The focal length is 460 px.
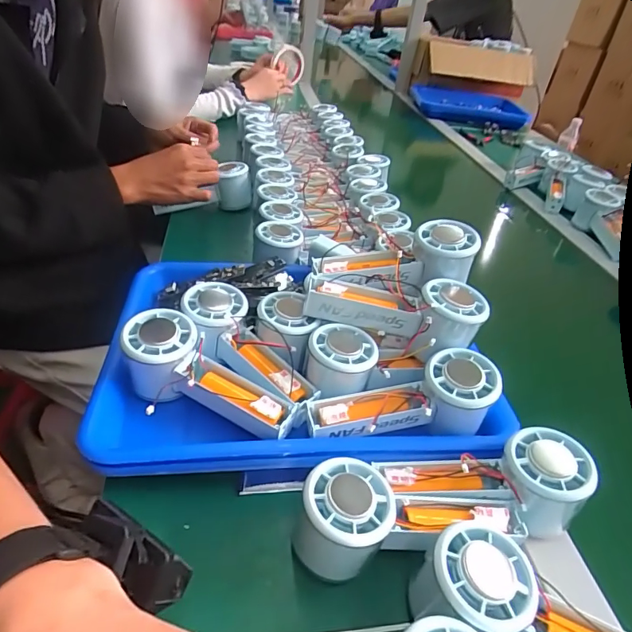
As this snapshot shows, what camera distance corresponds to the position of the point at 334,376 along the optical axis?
378 millimetres

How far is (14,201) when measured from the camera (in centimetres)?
54.8

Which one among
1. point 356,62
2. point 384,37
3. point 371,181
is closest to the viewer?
point 371,181

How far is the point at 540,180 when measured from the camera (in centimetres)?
90.4

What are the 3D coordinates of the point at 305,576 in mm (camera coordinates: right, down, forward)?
(-7, 173, 302)

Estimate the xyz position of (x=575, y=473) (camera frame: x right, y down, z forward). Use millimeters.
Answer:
(175, 106, 310)

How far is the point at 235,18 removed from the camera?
239.8cm

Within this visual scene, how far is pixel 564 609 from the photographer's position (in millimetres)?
266

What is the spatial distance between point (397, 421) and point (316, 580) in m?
0.127

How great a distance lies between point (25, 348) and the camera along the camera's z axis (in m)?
0.617

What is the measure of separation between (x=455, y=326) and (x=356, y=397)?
101 millimetres

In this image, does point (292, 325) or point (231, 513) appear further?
point (292, 325)

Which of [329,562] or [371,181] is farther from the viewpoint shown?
[371,181]

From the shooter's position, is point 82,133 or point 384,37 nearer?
point 82,133

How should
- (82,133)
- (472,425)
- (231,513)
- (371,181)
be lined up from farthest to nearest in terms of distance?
(371,181), (82,133), (472,425), (231,513)

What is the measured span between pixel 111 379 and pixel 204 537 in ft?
0.483

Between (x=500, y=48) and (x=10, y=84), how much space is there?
4.443 ft

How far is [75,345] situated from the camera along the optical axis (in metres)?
0.612

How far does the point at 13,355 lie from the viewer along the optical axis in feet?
2.050

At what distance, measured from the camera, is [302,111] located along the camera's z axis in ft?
3.303

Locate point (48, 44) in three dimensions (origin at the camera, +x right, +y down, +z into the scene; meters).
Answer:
(-0.366, -0.371, 0.623)

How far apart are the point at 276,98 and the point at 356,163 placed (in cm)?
41.4

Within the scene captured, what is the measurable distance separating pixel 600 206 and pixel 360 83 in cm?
180.4
